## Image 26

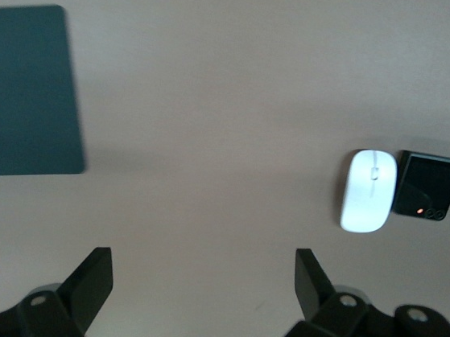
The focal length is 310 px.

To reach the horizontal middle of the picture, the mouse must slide left.
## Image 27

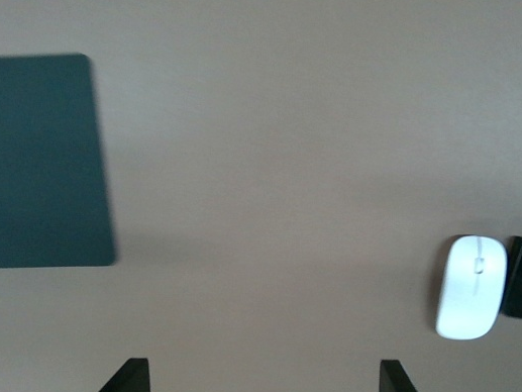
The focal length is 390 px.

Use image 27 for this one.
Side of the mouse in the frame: right.
